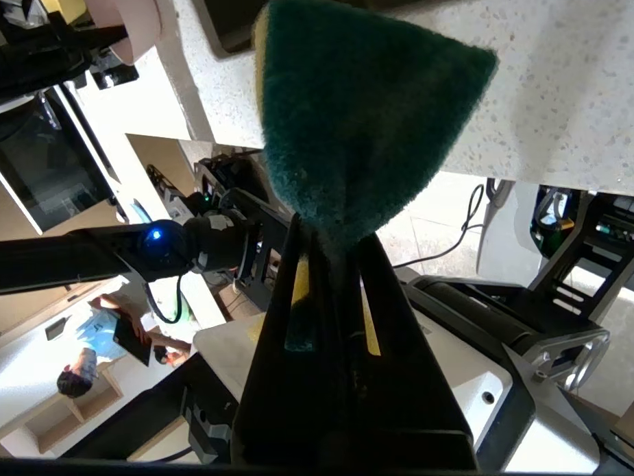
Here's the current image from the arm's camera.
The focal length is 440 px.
Which one is less deep in the scene, the spot at (215, 246) or the spot at (508, 195)?
1) the spot at (215, 246) 2) the spot at (508, 195)
1
Is the spot at (632, 337) in excess of 60 cm from the lens?
1) Yes 2) No
1
Camera-to-spot at (42, 77) range?
1) 177 cm 2) 92 cm 3) 48 cm 4) 25 cm
3
Could you check which is nearer to the camera, the spot at (51, 217) or the spot at (223, 72)?
1) the spot at (51, 217) 2) the spot at (223, 72)
2
How far is the spot at (109, 174) from me, looking through this camera?
1) 136 cm 2) 74 cm
1
